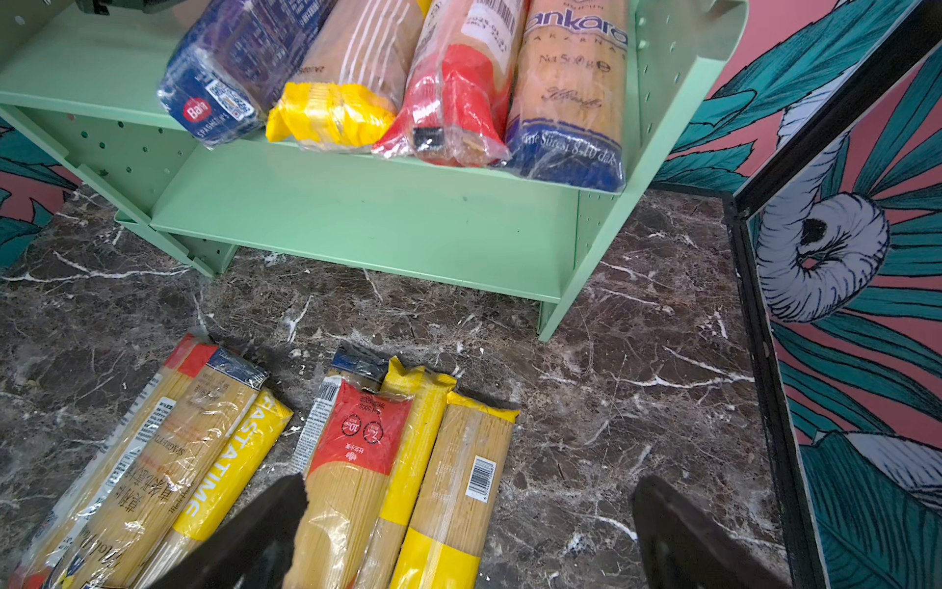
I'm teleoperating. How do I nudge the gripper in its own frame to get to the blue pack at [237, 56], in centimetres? left by 13.3 centimetres, up by 12.3 centimetres and forward by 17.6 centimetres
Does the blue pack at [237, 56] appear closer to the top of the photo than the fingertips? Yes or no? yes
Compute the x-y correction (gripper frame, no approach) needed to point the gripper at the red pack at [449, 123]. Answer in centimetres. left by 0.7 centimetres and up by 8.9 centimetres
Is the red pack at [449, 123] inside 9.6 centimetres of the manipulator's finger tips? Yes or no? no
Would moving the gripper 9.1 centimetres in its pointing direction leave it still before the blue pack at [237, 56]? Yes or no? yes
